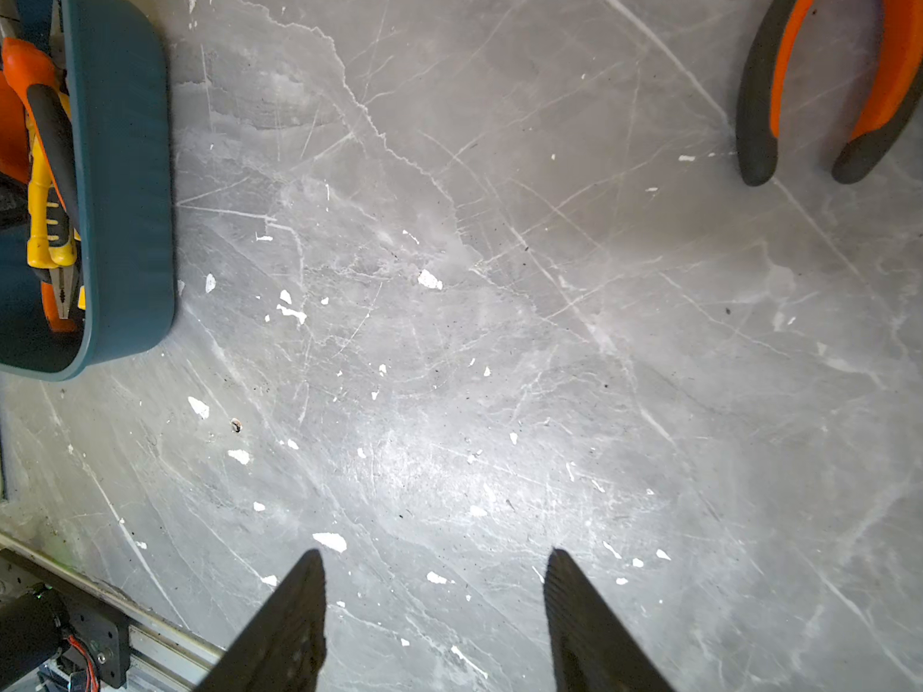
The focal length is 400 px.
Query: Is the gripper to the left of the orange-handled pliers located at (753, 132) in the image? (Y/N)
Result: Y
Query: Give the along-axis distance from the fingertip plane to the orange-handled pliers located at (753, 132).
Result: The orange-handled pliers located at (753, 132) is 117 mm ahead.
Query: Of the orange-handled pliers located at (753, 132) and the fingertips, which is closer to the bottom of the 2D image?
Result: The fingertips are closer to the bottom edge than the orange-handled pliers located at (753, 132).
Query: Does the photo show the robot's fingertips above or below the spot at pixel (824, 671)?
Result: In the photo, the robot's fingertips are above the spot at pixel (824, 671).
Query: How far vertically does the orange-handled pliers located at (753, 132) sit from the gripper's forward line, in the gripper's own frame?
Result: That's 87 mm up, gripper frame.
